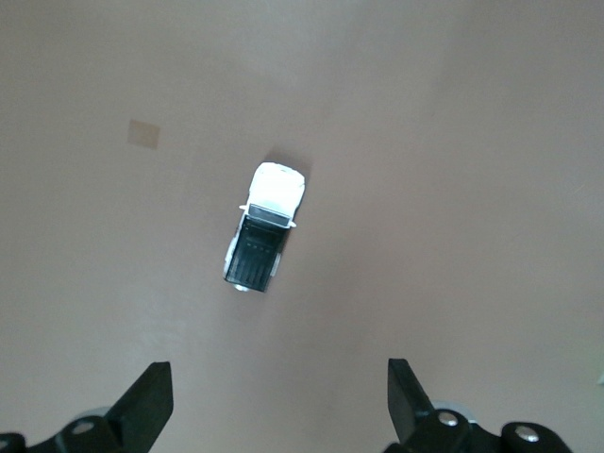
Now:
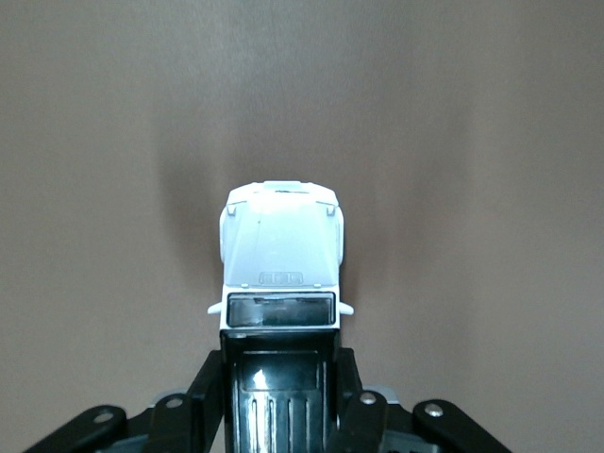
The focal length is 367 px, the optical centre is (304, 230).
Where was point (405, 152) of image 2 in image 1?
[292, 311]
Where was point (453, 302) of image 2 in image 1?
[291, 369]
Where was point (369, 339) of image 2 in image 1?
[254, 372]
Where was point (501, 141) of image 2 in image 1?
[330, 319]
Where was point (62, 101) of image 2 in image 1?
[167, 249]
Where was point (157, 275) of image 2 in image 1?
[179, 322]
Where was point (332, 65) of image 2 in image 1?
[276, 273]
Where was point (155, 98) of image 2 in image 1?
[204, 261]
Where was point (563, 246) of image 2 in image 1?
[341, 363]
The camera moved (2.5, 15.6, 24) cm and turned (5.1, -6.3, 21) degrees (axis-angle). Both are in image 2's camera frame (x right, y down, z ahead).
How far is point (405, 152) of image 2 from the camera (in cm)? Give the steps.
In image 1: (292, 311)
Lens distortion: small
Corrected for the turn = (292, 311) rotated by (-5.1, 6.3, -21) degrees = (369, 337)
Parallax in y = 337 − 152 = 185 px
Pixels from centre = 337 − 230 = 107 px
Depth = (focal length × move down − pixels from centre × move ahead) / parallax = (367 × 15.6 − 107 × 24) / 185 = (5725.2 − 2568) / 185 = 3157.2 / 185 = 17.1 cm
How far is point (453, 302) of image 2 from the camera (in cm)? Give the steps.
In image 1: (291, 369)
Lens distortion: small
Corrected for the turn = (291, 369) rotated by (-5.1, 6.3, -21) degrees = (390, 396)
Parallax in y = 396 − 302 = 94 px
Pixels from centre = 396 − 230 = 166 px
Depth = (focal length × move down − pixels from centre × move ahead) / parallax = (367 × 15.6 − 166 × 24) / 94 = (5725.2 − 3984) / 94 = 1741.2 / 94 = 18.5 cm
